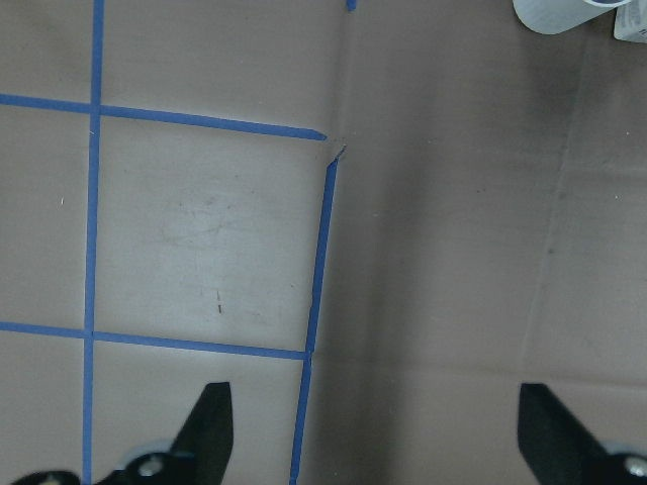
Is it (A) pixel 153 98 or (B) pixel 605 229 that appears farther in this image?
(B) pixel 605 229

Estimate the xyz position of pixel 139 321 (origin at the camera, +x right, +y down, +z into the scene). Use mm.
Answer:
(-203, 86, 503)

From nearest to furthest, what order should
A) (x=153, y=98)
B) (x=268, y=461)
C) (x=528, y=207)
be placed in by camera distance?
(x=153, y=98) → (x=528, y=207) → (x=268, y=461)

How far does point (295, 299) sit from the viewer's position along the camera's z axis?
50.4 cm

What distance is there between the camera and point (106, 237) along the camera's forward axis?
19.14 inches

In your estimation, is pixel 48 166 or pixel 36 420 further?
pixel 36 420

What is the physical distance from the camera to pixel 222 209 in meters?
0.485

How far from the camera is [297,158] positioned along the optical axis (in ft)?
1.569

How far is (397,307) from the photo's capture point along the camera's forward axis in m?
0.509

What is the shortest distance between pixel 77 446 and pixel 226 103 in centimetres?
41.6

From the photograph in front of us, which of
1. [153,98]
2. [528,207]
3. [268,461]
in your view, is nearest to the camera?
[153,98]

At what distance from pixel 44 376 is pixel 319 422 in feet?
1.006

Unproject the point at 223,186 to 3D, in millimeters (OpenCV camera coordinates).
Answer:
(-107, -57, 481)

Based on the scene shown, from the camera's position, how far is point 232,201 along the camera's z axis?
0.484m

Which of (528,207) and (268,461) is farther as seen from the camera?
(268,461)

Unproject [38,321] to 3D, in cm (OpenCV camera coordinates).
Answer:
(-31.0, 8.6, 49.9)

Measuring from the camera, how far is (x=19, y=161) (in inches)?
18.51

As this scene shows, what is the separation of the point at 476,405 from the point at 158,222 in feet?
1.328

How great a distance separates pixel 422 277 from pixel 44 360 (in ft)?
1.374

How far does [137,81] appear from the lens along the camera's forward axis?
0.461 meters

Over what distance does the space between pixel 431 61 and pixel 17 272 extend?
47.9cm

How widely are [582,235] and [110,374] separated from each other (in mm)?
534

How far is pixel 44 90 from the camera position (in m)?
0.459
